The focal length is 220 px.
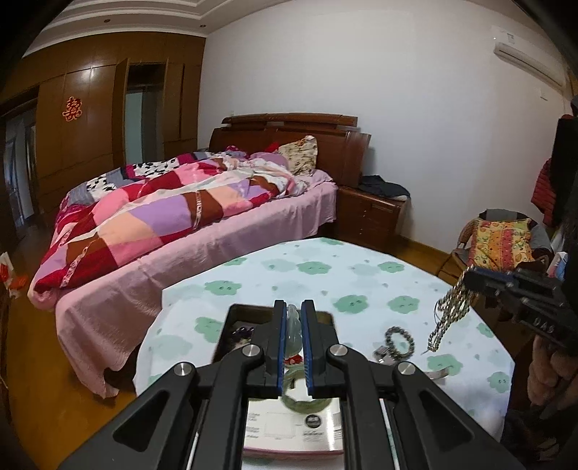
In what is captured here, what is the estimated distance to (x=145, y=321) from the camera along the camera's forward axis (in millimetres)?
675

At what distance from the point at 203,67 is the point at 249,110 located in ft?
4.967

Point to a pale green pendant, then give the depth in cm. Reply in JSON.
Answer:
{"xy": [293, 336], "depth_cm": 11.7}

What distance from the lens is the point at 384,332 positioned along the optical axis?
323 millimetres

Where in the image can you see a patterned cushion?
(502, 242)

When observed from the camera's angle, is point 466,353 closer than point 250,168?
Yes

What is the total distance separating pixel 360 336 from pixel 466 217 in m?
1.865

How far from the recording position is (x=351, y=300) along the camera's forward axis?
15.22 inches

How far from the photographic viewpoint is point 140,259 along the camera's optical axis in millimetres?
677

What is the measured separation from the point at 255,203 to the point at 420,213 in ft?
4.717

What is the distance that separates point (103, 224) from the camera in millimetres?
655

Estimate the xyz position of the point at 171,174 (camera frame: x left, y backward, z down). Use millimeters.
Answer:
(675, -1066, -417)

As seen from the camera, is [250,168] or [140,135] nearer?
[250,168]

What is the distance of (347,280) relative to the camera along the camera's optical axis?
0.435 metres

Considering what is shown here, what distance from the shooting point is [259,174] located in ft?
4.676

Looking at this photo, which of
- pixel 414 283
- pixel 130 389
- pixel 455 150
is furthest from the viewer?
pixel 455 150

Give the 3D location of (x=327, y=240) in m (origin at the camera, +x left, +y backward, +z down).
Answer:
(-0.091, -0.562, -0.023)

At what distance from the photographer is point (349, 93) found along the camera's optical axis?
64.54 inches

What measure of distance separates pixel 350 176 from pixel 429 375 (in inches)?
67.29

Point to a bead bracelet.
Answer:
[399,342]
